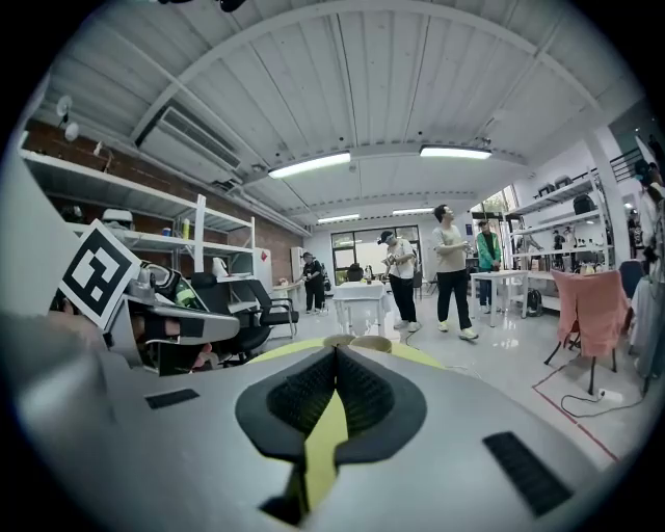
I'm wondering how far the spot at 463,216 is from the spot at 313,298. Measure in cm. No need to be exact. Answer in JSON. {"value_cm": 619}
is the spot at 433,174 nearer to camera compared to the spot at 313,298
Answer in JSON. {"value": true}
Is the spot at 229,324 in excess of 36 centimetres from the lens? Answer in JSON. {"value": false}
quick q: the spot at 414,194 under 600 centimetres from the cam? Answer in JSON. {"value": true}
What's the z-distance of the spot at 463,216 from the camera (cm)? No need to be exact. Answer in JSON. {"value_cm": 494}
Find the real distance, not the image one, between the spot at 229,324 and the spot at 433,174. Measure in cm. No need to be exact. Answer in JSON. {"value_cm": 420}
